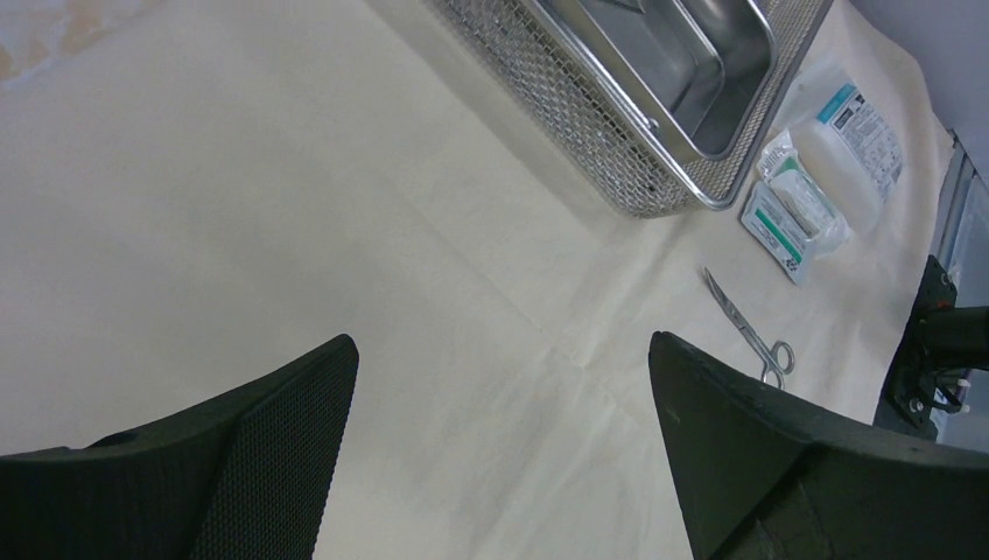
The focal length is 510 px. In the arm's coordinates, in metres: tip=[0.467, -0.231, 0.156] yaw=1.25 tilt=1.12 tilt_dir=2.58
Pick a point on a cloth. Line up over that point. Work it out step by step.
Cloth: at (286, 183)
Spot straight below the gripper: (389, 360)
Offset right in the image ≈ -0.058 m
Offset up in the image ≈ 0.086 m
Image right, in the arm's axes = (cos(yaw), sin(yaw)) = (cos(1.25), sin(1.25)) = (0.315, 0.949)
Image up, in the arm's axes = (-sin(yaw), cos(yaw)) = (-0.949, 0.315)
Move = offset right × image right + offset up × image up = -0.058 × (0.315, 0.949) + 0.086 × (-0.949, 0.315) = (-0.100, -0.028) m
Target = tip + move = (0.467, -0.231) + (-0.100, -0.028) = (0.367, -0.259) m
Length of the move = √((-0.100)² + (-0.028)²) = 0.104 m
Lined up before the move (within 0.02 m)? 0.104 ≥ 0.02, so no
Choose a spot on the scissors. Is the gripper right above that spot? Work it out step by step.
Scissors: at (771, 355)
Spot straight below the gripper: (389, 360)
Offset right in the image ≈ 0.324 m
Offset up in the image ≈ 0.010 m
Image right, in the arm's axes = (cos(yaw), sin(yaw)) = (cos(1.25), sin(1.25)) = (0.315, 0.949)
Image up, in the arm's axes = (-sin(yaw), cos(yaw)) = (-0.949, 0.315)
Move = offset right × image right + offset up × image up = 0.324 × (0.315, 0.949) + 0.010 × (-0.949, 0.315) = (0.093, 0.311) m
Target = tip + move = (0.467, -0.231) + (0.093, 0.311) = (0.560, 0.080) m
Length of the move = √(0.093² + 0.311²) = 0.325 m
Lined up (within 0.02 m)? 0.325 ≥ 0.02, so no
